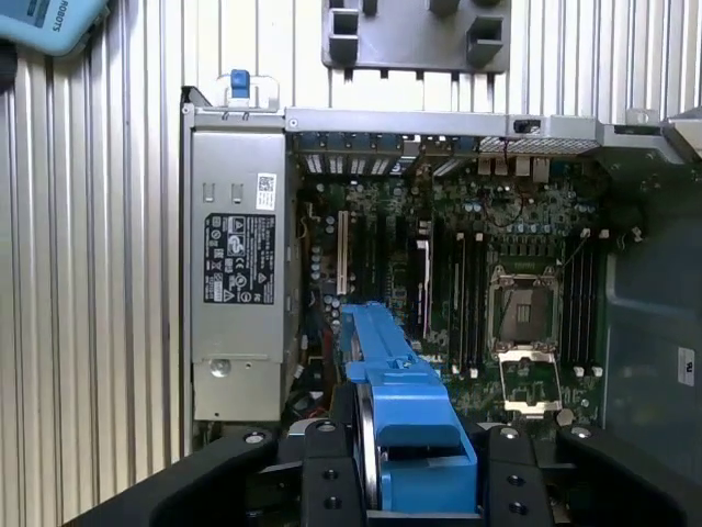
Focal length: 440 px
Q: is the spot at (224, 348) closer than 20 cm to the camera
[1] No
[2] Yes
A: [1]
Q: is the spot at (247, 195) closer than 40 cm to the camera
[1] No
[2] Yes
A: [2]
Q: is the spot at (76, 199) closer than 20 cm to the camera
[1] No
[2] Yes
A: [1]
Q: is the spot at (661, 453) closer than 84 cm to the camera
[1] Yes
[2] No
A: [1]
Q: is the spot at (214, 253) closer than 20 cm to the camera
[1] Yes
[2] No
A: [2]
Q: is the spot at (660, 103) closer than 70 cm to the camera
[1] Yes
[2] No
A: [1]
